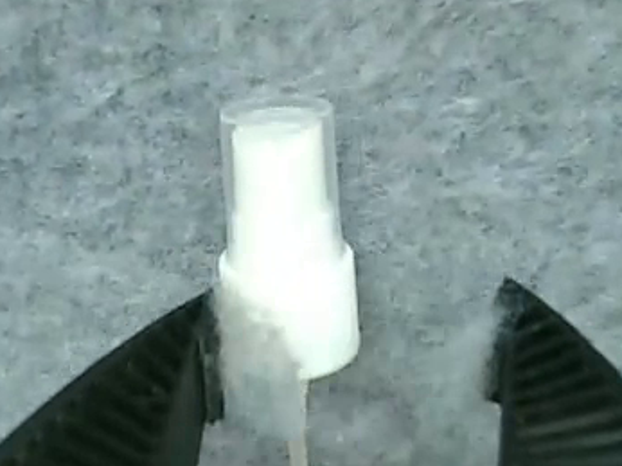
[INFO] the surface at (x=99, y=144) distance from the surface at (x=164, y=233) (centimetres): 1.9
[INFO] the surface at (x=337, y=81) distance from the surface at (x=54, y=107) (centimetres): 4.7
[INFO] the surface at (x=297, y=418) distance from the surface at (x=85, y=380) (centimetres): 3.2
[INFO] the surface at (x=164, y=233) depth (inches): 5.6
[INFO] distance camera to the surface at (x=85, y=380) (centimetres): 10.7
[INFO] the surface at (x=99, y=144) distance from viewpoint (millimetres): 135
